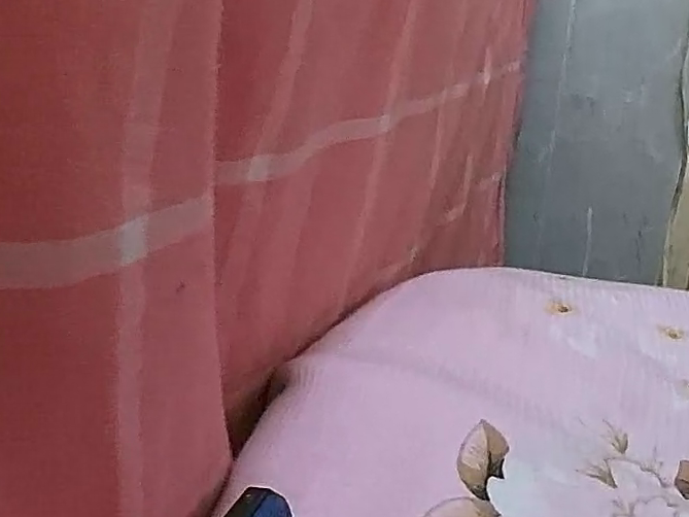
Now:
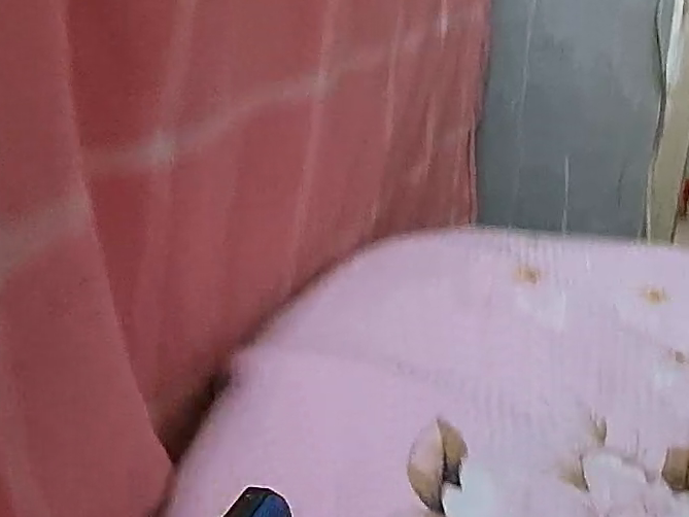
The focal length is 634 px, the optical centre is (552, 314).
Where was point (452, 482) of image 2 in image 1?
[496, 475]
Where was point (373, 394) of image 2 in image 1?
[424, 400]
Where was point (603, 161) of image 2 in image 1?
[624, 214]
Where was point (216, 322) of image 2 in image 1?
[281, 330]
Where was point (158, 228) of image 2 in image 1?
[248, 237]
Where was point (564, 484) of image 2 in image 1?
[594, 481]
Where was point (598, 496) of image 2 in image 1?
[625, 492]
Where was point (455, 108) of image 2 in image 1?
[490, 156]
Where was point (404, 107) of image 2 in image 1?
[448, 152]
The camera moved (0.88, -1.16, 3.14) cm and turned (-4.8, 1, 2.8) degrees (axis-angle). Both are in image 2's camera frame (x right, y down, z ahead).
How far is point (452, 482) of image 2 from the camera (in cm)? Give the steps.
In image 1: (496, 475)
Lens distortion: small
With the camera's turn undone = (496, 475) rotated by (4.8, -1, -2.8) degrees = (492, 422)
Disparity in y = 422 - 482 = -60 px
Pixels from centre = 422 - 314 = 108 px
Depth = (focal length × move down - pixels from centre × move ahead) / disparity = (634 × (-1.16) - 108 × 3.14) / (-60) = (-735.44 - 339.12) / (-60) = -1074.56 / (-60) = 17.9 cm
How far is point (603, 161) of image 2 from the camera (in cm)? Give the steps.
In image 1: (624, 214)
Lens distortion: small
With the camera's turn undone = (624, 214) rotated by (4.8, -1, -2.8) degrees = (608, 156)
Disparity in x = 608 - 603 = 5 px, too small to triangulate
Depth by eye ≈ 72.2 cm
